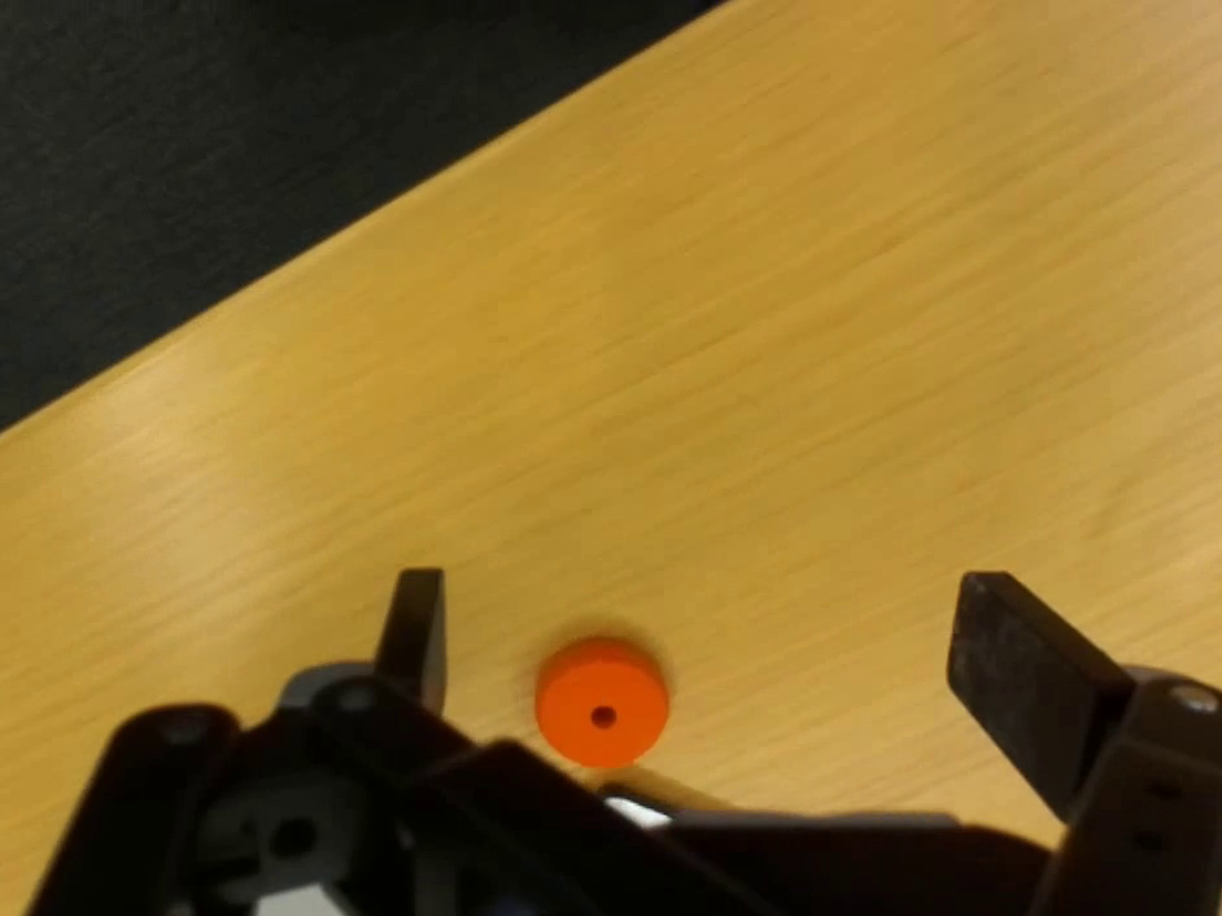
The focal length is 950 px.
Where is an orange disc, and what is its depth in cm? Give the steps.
Location: (602, 696)
Endpoints: (536, 703), (668, 703)
Size in the image = 668 − 536 = 132 px
Actual size ≈ 3.6 cm
Depth = focal length × actual size ÷ size in the image = 950 × 3.6 ÷ 132 = 25.9 cm
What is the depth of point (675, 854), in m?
0.081
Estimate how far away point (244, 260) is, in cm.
124.2
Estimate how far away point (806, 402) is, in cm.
24.0
